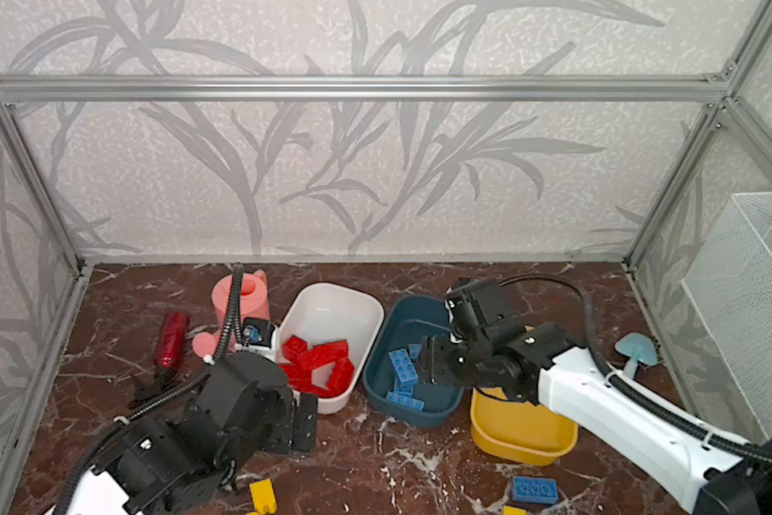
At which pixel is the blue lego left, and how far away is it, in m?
(405, 396), 1.001 m
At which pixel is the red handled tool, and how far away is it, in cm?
(171, 336), 106.3 cm
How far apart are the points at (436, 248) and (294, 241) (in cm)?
30.5
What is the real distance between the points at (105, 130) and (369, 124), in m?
0.47
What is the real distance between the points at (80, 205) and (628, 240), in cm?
112.4
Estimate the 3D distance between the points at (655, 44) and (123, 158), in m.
0.92
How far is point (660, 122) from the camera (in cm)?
103.7
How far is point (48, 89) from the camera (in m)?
0.95
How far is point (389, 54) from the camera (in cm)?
94.3
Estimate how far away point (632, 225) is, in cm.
121.3
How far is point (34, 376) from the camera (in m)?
1.11
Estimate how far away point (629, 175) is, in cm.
112.6
